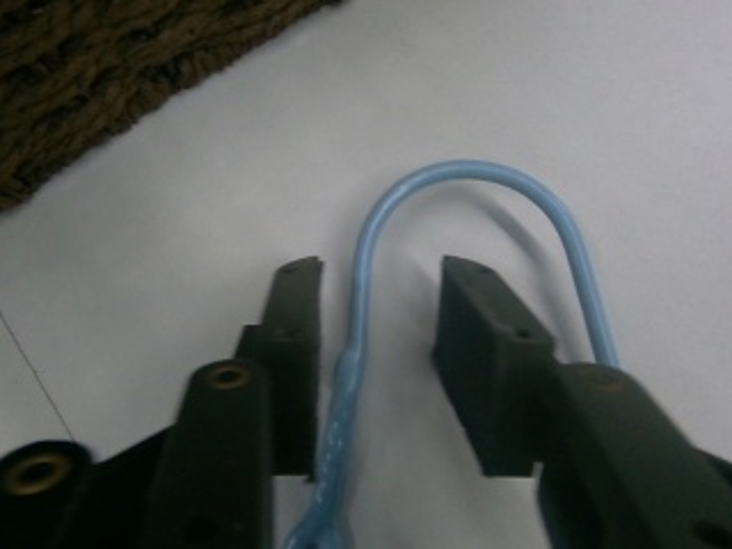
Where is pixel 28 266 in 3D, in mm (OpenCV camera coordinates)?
(-79, -2, 111)

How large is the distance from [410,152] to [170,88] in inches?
2.39

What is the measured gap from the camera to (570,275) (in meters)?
0.117

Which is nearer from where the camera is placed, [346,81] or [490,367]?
[490,367]

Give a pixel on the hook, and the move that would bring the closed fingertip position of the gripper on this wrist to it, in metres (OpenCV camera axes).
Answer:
(470, 170), offset (0.022, -0.031, 0.005)

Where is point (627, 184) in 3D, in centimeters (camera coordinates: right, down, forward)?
(6.3, -2.2, 12.3)

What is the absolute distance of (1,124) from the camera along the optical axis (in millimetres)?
94

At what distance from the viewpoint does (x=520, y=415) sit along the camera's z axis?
7.2 centimetres

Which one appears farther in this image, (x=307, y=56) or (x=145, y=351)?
(x=307, y=56)

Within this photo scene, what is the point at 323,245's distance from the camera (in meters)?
0.116

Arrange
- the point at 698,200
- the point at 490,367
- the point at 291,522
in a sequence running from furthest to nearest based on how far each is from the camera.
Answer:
the point at 698,200
the point at 291,522
the point at 490,367

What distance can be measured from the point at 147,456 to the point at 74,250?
0.071 metres

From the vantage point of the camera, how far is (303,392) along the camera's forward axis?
71 mm

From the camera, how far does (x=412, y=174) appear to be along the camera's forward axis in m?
0.117

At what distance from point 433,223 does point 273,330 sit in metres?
0.058

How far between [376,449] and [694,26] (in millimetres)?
136

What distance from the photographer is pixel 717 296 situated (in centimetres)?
11.7

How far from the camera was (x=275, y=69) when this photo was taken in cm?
12.7
